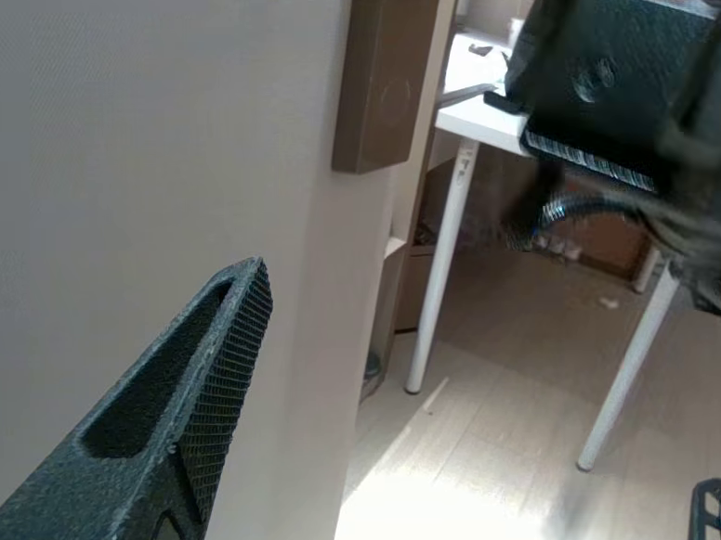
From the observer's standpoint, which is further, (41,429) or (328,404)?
(328,404)

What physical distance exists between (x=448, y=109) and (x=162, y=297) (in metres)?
0.95

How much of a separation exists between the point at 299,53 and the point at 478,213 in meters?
1.94

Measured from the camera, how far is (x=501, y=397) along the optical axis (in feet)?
5.17

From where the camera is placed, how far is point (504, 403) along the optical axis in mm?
1563

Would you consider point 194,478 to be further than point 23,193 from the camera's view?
No

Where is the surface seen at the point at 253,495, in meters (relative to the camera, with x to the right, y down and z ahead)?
(-0.094, 0.205, 0.560)

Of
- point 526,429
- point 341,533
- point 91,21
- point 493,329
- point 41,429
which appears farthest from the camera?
point 493,329

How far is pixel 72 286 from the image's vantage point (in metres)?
0.32

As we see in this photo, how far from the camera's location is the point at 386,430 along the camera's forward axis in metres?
1.44

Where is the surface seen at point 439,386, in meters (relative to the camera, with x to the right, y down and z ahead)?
(0.218, 0.311, 1.595)

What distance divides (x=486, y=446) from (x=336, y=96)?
3.915 feet

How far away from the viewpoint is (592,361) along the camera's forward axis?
1772 mm

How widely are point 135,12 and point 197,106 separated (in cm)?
5.5

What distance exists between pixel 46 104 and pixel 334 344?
33.2cm

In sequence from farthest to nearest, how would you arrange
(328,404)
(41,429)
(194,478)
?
1. (328,404)
2. (41,429)
3. (194,478)

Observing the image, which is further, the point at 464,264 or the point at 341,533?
the point at 464,264

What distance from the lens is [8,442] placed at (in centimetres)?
32.9

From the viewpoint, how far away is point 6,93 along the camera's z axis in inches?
10.26

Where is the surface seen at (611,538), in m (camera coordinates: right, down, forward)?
(0.544, 0.584, 1.226)

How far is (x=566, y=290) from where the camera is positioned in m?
2.13

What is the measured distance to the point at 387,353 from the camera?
1.54 m

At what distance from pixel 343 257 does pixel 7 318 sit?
0.828ft
